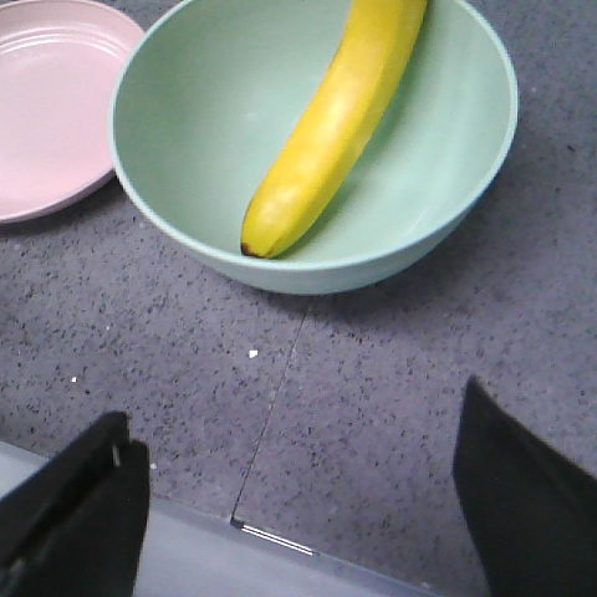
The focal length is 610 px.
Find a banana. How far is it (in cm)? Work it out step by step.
Pixel: (333, 129)
Edges: (305, 112), (366, 143)
Size in pixels = √((366 − 305)² + (143 − 112)²) = 68 px
Actual size ≈ 3.8 cm
Depth = focal length × actual size / size in pixels = 610 × 3.8 / 68 = 34.1 cm
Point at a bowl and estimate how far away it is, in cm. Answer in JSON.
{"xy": [218, 83], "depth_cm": 37.1}
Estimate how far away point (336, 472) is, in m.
0.311
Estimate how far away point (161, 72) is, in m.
0.337
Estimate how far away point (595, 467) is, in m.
0.300
